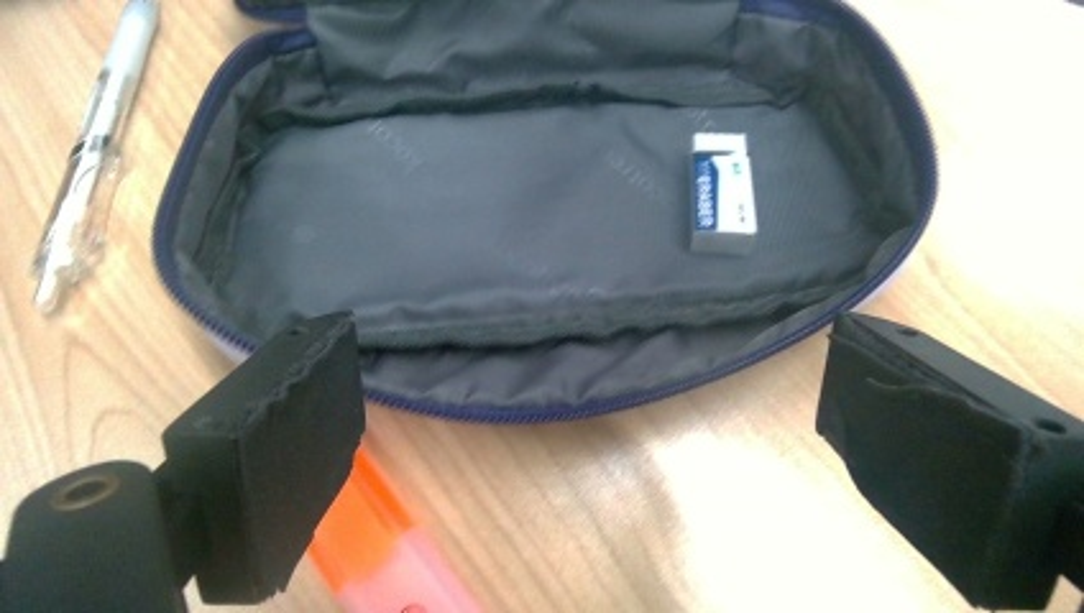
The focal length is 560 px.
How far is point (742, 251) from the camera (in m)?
0.17
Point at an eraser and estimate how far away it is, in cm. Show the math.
Position in the image: (722, 190)
Edges: (691, 192), (752, 192)
Size in pixels = 752 - 691 = 61 px
Real size: about 1.9 cm
Distance = focal length * real size / size in pixels = 560 * 1.9 / 61 = 17.4 cm
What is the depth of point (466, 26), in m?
0.20
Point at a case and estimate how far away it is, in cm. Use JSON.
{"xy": [512, 192], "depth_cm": 18.5}
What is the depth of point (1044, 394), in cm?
16.7
